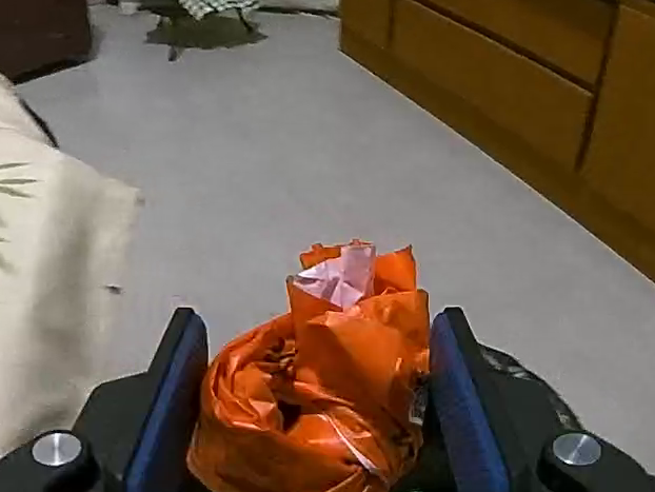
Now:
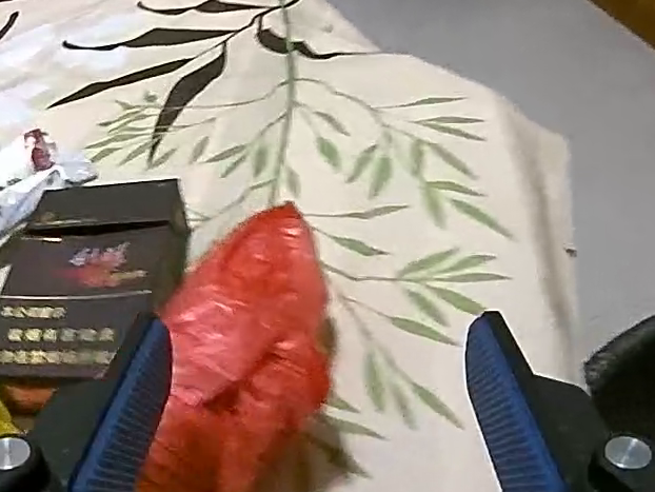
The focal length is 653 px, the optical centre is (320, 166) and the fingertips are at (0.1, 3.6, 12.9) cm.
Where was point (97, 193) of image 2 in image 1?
out of view
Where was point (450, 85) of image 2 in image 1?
[30, 153]
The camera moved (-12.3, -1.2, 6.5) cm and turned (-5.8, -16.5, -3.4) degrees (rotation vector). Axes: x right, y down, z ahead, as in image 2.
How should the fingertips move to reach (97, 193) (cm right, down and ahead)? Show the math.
In image 1: out of view, so can't triangulate
Estimated depth ≈ 22.8 cm
Right of the camera ≈ -8.1 cm
Down from the camera ≈ 1.0 cm
Offset = (right, down, depth) - fingertips = (-8.1, 1.0, 22.8) - (0.1, 3.6, 12.9) = (-8.2, -2.6, 9.9) cm
Between the fingers? no
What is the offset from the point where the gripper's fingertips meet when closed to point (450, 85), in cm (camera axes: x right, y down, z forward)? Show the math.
In image 1: (30, 153)
Lens distortion: too large to triangulate
Estimated depth ≈ 30.7 cm
Right of the camera = (x - centre x) * depth / focal length = (450 - 320) * 30.7 / 653 = 6.1 cm
Down from the camera = (y - centre y) * depth / focal length = (85 - 166) * 30.7 / 653 = -3.8 cm
Offset = (right, down, depth) - fingertips = (6.1, -3.8, 30.7) - (0.1, 3.6, 12.9) = (6.0, -7.4, 17.8) cm
Between the fingers? no
